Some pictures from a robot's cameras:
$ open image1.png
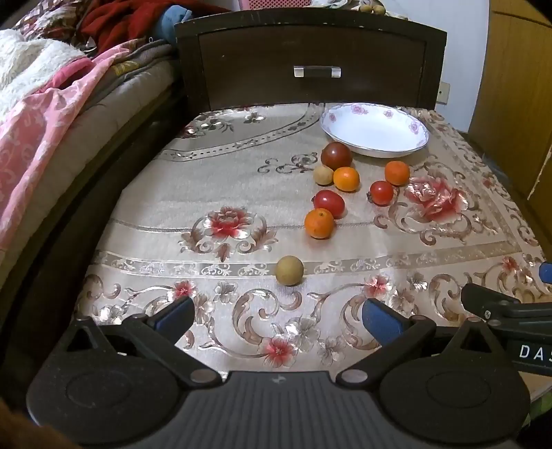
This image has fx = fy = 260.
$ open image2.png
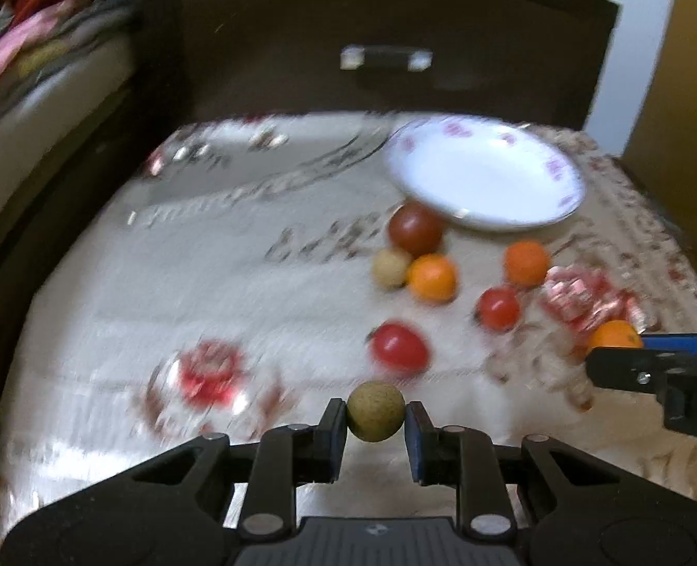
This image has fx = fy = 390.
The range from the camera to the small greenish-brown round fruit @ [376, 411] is 13.6 centimeters.
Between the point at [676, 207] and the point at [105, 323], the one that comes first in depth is the point at [105, 323].
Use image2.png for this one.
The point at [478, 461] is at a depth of 7.9 centimeters.
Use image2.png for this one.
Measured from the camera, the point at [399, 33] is 34.6 centimeters away.
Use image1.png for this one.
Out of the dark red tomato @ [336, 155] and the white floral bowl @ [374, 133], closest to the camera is the dark red tomato.
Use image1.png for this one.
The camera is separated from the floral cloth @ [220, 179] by 33.3 centimeters.
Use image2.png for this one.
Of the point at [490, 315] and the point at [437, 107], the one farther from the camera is the point at [437, 107].
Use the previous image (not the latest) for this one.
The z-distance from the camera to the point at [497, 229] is 23.7 centimeters.
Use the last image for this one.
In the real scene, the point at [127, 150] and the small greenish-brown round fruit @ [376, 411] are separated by 39.8 centimeters, point to point.
